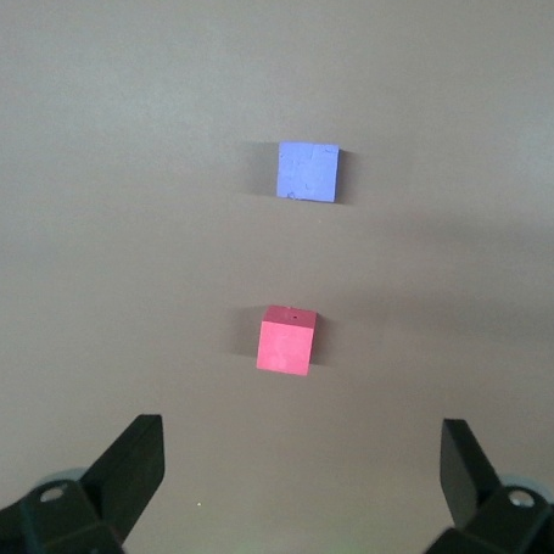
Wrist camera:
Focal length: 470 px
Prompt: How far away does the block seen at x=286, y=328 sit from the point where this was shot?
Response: 53.8 cm

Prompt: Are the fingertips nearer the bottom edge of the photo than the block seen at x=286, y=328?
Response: Yes

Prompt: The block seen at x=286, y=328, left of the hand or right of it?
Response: Left

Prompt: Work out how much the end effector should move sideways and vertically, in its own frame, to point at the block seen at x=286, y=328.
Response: 4.3 cm to the left, 4.0 cm down

